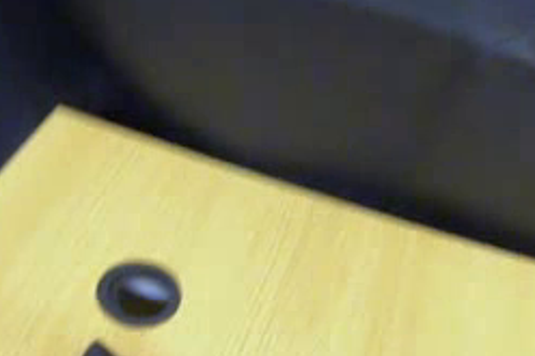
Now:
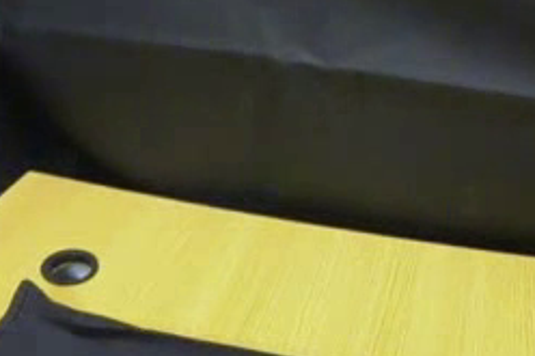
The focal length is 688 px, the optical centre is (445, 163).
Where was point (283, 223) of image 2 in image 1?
[408, 229]
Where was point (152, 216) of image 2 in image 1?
[243, 197]
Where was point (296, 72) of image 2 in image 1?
[500, 66]
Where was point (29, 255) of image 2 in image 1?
[73, 261]
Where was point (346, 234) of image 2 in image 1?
[484, 251]
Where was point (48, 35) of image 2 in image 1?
out of view
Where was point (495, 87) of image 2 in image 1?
out of view
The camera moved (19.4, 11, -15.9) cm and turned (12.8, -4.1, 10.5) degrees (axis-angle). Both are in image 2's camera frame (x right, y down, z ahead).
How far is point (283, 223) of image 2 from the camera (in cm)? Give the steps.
Match in image 1: (408, 229)
Lens distortion: too large to triangulate
Estimated depth: about 67.9 cm
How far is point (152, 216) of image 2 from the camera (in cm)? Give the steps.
Match in image 1: (243, 197)
Lens distortion: too large to triangulate
Estimated depth: about 65.4 cm
